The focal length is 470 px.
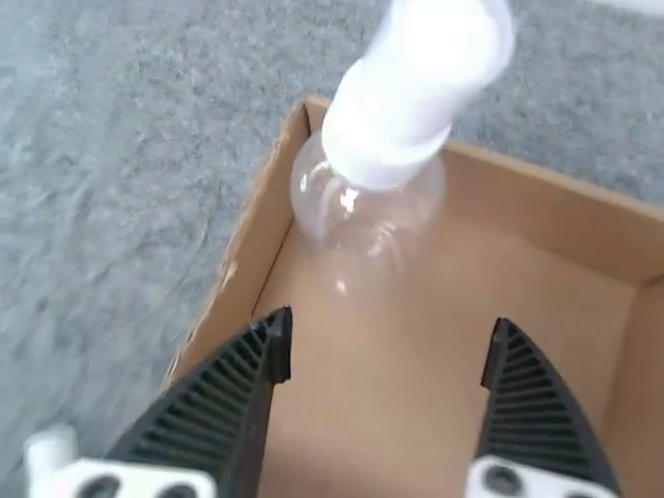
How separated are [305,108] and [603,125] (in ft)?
0.541

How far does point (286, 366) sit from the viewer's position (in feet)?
0.378

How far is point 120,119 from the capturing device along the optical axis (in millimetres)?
245

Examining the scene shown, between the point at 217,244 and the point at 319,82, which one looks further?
the point at 319,82

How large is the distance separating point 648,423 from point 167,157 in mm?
237

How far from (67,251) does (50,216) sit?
22 mm

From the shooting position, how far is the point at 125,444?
77mm

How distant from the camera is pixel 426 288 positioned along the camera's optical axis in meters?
0.214

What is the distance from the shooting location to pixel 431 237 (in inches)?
8.72

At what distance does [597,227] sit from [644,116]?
0.109 metres

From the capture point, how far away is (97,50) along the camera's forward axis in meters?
0.260

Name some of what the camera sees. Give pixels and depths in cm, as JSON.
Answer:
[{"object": "cardboard box", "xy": [245, 243], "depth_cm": 17.1}, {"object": "capped bottle", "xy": [364, 202], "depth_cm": 12.4}]

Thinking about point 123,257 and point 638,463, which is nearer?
point 638,463

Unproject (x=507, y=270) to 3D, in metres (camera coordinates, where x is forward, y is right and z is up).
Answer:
(0.216, 0.077, -0.010)

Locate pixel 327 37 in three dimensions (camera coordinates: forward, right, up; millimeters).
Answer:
(266, -8, 120)

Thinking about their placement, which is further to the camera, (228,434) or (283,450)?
(283,450)

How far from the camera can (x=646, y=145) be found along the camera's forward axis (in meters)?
0.245

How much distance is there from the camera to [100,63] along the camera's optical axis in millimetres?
257
